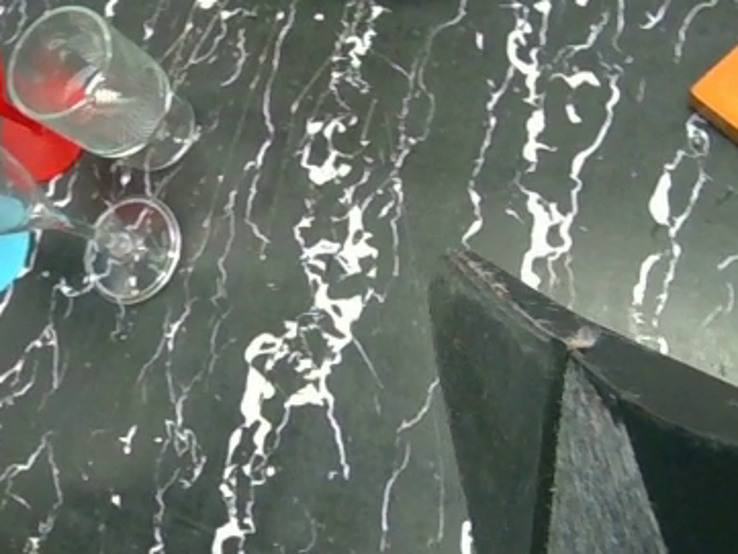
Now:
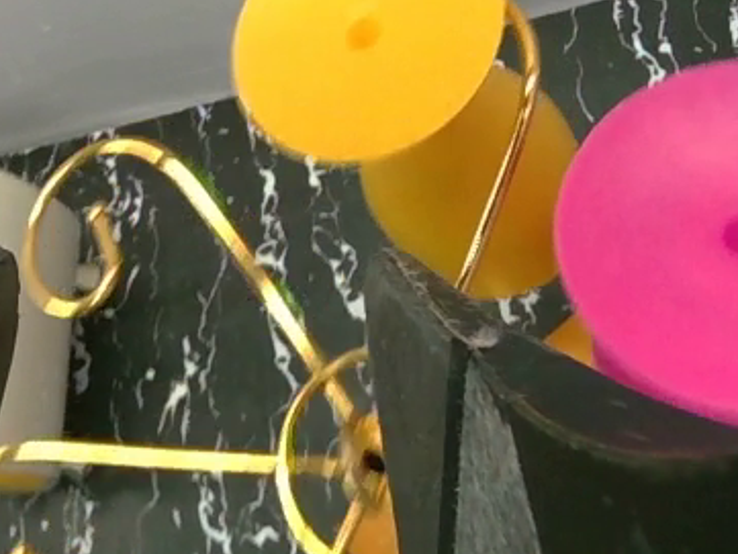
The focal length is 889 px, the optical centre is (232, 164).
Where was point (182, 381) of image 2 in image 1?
out of view
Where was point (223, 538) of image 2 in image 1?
[530, 71]
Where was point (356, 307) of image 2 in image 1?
out of view
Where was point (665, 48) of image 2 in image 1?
out of view
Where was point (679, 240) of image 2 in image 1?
out of view
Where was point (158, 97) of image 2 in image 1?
out of view
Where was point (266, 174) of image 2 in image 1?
out of view
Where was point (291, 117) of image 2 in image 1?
out of view
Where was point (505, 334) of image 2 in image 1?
on the gripper
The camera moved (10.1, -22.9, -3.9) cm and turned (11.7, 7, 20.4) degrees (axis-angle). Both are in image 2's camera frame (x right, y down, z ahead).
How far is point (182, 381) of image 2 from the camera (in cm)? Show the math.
Match in image 1: out of view, so can't triangulate
Depth by eye ≈ 60.1 cm
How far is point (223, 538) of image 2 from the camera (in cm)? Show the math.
Match in image 1: (530, 71)
Lens distortion: small
Corrected for the turn = (530, 71) rotated by (-11.7, -7, -20.4) degrees = (396, 174)
Shift in y = 174 - 538 = -364 px
Pixels from centre = 174 - 164 = 10 px
Depth = (focal length * move down - pixels from centre * move ahead) / shift = (889 * (-22.9) - 10 * (-3.9)) / (-364) = (-20358.1 - (-39)) / (-364) = -20319.1 / (-364) = 55.8 cm
